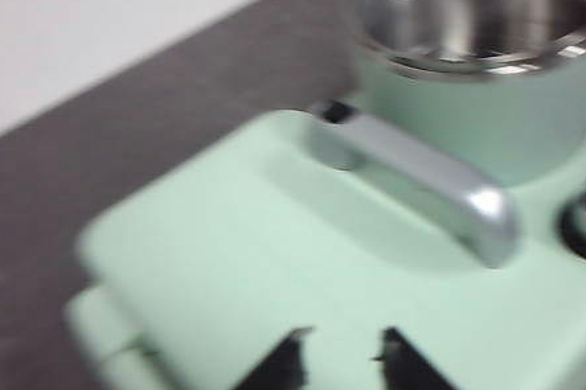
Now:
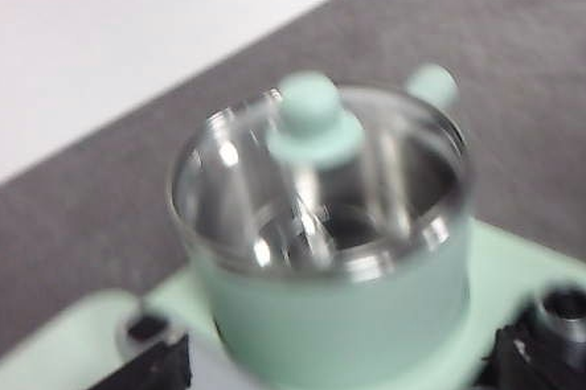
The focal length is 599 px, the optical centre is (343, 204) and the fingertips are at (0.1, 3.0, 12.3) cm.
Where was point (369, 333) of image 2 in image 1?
[510, 129]
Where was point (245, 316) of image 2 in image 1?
[409, 112]
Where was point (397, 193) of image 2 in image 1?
[535, 38]
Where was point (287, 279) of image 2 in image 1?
[448, 74]
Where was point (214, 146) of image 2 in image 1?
out of view
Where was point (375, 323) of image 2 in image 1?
[516, 119]
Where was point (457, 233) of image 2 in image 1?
out of view
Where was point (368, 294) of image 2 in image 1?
[514, 89]
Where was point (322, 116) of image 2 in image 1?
out of view
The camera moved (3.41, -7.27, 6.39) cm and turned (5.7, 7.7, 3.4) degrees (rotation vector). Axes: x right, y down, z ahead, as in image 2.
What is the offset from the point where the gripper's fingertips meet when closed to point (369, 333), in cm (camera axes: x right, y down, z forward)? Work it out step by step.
Match in image 1: (510, 129)
Lens distortion: small
Corrected for the turn = (510, 129) rotated by (-5.7, -7.7, -3.4) degrees = (422, 183)
Disparity in y = 183 - 333 = -150 px
Pixels from centre = 183 - 204 = -21 px
Depth = (focal length * move down - pixels from centre * move ahead) / disparity = (599 * (-7.27) - (-21) * 6.39) / (-150) = (-4354.73 - (-134.19)) / (-150) = -4220.54 / (-150) = 28.1 cm
Right of the camera = (x - centre x) * depth / focal length = (369 - 343) * 28.1 / 599 = 1.2 cm
Down from the camera = (y - centre y) * depth / focal length = (333 - 204) * 28.1 / 599 = 6.1 cm
Offset = (right, down, depth) - fingertips = (1.2, 6.1, 28.1) - (0.1, 3.0, 12.3) = (1.1, 3.1, 15.8) cm
Would closing now pinch that exact spot? no
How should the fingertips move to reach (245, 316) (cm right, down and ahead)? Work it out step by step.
Match in image 1: (409, 112)
Lens distortion: small
Corrected for the turn = (409, 112) rotated by (-5.7, -7.7, -3.4) degrees = (324, 171)
Disparity in y = 171 - 316 = -145 px
Pixels from centre = 171 - 204 = -33 px
Depth = (focal length * move down - pixels from centre * move ahead) / disparity = (599 * (-7.27) - (-33) * 6.39) / (-145) = (-4354.73 - (-210.87)) / (-145) = -4143.86 / (-145) = 28.6 cm
Right of the camera = (x - centre x) * depth / focal length = (245 - 343) * 28.6 / 599 = -4.7 cm
Down from the camera = (y - centre y) * depth / focal length = (316 - 204) * 28.6 / 599 = 5.3 cm
Offset = (right, down, depth) - fingertips = (-4.7, 5.3, 28.6) - (0.1, 3.0, 12.3) = (-4.8, 2.3, 16.3) cm
Would closing now pinch that exact spot? no
